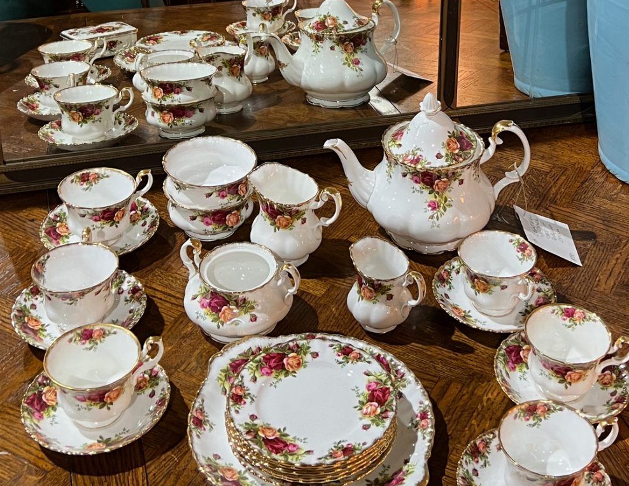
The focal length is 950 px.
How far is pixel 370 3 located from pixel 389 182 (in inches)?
20.2

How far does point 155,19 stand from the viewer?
1915mm

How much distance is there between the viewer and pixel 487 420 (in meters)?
1.29

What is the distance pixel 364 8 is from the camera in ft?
6.27

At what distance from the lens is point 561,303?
1.49 meters

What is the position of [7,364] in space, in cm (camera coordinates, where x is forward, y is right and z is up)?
(143, -45, -18)

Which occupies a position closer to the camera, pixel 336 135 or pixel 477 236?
pixel 477 236

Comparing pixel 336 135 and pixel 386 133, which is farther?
pixel 336 135

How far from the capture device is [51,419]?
125 cm

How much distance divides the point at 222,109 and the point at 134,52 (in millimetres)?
209

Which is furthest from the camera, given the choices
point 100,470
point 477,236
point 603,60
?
point 603,60

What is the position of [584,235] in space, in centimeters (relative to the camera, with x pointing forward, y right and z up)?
(173, 50, 1)

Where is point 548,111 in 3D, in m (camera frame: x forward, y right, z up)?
(2.08, 0.52, 0.29)

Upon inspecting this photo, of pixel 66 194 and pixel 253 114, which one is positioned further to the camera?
pixel 253 114

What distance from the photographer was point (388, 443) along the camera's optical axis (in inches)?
44.9

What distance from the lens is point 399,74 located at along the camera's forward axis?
2.01 meters

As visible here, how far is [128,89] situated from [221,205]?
1.43 ft

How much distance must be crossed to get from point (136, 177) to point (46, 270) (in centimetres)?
41

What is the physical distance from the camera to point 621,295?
156cm

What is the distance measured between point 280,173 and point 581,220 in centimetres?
59

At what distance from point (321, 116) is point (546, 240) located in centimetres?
57

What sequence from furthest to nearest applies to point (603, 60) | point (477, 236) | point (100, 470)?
1. point (603, 60)
2. point (477, 236)
3. point (100, 470)

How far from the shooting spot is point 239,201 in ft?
5.42
